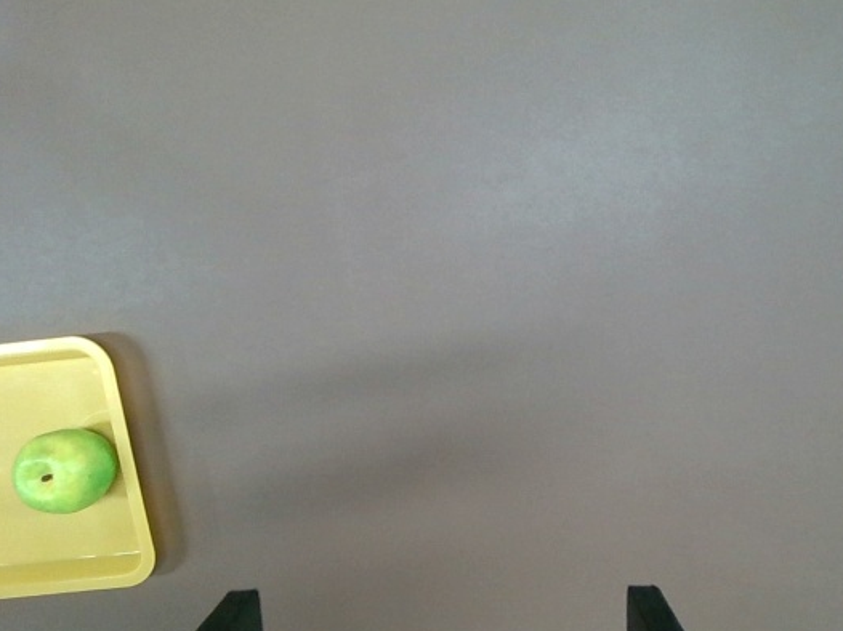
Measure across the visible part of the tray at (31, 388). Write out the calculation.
Real size ≈ 26.7 cm
Opposite edges: (39, 339), (63, 591)
Size in the image = sqrt((63 - 39)^2 + (591 - 339)^2) = 253 px
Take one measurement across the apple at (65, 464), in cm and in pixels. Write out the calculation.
Real size ≈ 8.0 cm
Opposite edges: (65, 430), (65, 513)
Size in the image = 513 - 430 = 83 px
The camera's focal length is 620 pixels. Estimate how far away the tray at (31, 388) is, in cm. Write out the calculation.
Distance = focal length * real size / size in the image = 620 * 26.7 / 253 = 65.4 cm
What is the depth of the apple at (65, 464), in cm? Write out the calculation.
Distance = focal length * real size / size in the image = 620 * 8.0 / 83 = 59.8 cm
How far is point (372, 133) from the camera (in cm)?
57.4
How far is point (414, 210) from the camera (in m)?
0.59
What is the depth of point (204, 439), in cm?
63.8
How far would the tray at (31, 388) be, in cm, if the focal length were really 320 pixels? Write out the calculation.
Distance = focal length * real size / size in the image = 320 * 26.7 / 253 = 33.8 cm
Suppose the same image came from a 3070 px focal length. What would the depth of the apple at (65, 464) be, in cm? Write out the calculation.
Distance = focal length * real size / size in the image = 3070 * 8.0 / 83 = 295.9 cm
